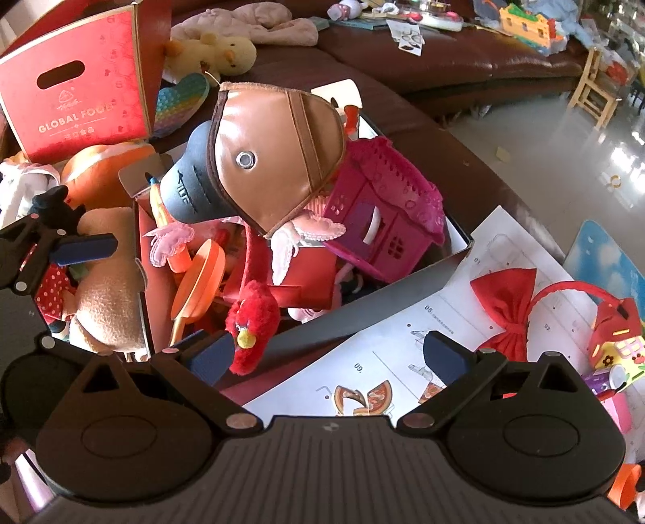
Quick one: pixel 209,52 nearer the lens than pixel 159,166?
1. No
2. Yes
1.

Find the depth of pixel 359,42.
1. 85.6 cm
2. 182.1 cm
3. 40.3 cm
1.

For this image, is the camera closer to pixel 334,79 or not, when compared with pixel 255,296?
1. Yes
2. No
2.

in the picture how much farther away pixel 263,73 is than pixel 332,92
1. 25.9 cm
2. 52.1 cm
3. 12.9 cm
1.

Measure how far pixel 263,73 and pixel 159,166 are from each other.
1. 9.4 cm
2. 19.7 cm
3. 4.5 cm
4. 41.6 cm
4.

